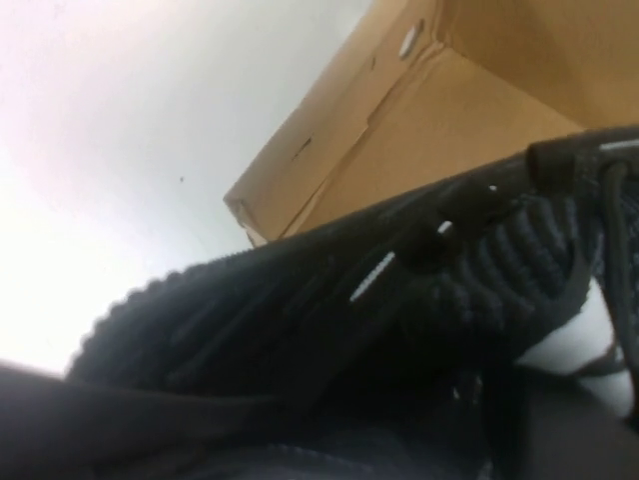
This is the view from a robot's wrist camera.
- What depth would a depth sensor at the camera report for the shoe at column 399, row 300? Answer in a sentence.
- From the viewpoint of this photo, the shoe at column 399, row 300 is 12.7 cm away.
- depth from camera for the box at column 469, row 110
Answer in a sentence.
- Judging by eye, the box at column 469, row 110 is 44.0 cm from the camera.
- How far off is the spot at column 489, row 406 from whoever took this picture? Answer in a sentence.
- Seen from the camera, the spot at column 489, row 406 lies at a depth of 11.6 cm.
- Could you check if the spot at column 447, row 139 is closer to the camera than 80 cm?
- Yes.
- What's the distance from my viewpoint to the spot at column 32, row 190? Answer in a sentence.
- The estimated depth of the spot at column 32, row 190 from the camera is 43.9 cm.
- For this image, determine the depth of the spot at column 224, row 234. Answer in a sentence.
- In this image, the depth of the spot at column 224, row 234 is roughly 42.5 cm.
